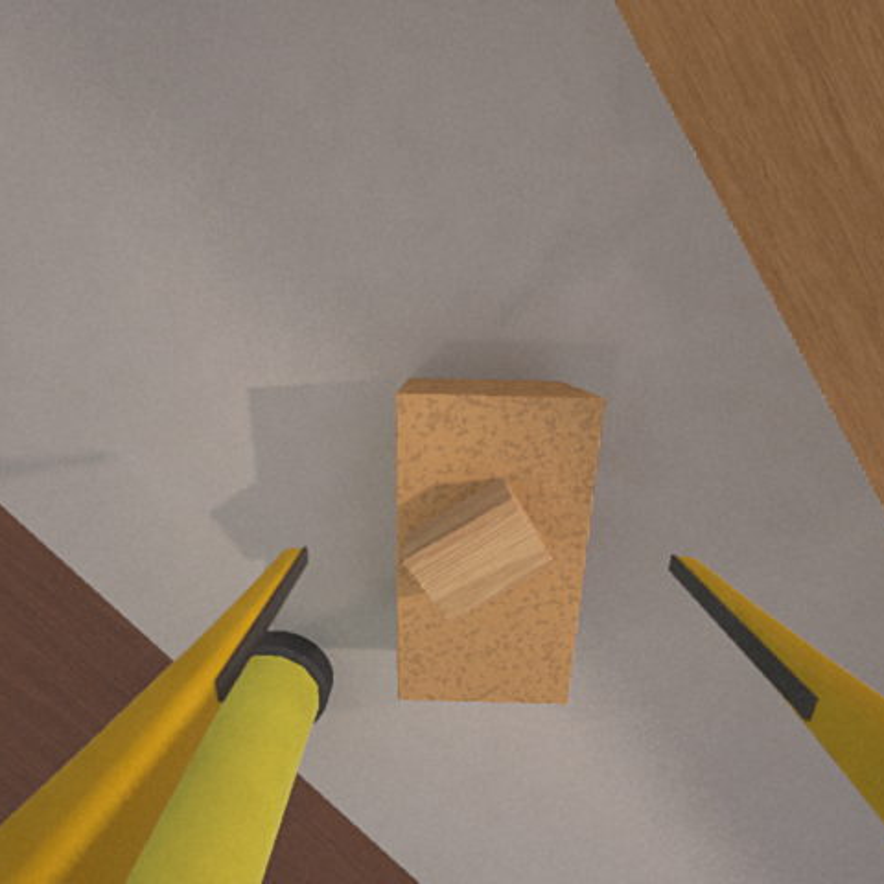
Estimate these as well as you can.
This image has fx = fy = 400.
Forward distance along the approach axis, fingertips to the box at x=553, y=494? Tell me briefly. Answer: Something like 11.2 cm.
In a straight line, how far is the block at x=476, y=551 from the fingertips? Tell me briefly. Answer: Around 9.6 cm, I'd say.
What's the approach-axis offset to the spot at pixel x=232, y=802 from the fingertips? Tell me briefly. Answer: Estimated 6.8 cm.
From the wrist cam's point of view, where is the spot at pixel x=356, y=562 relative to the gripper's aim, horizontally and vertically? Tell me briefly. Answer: About 8.2 cm left and 12.3 cm down.
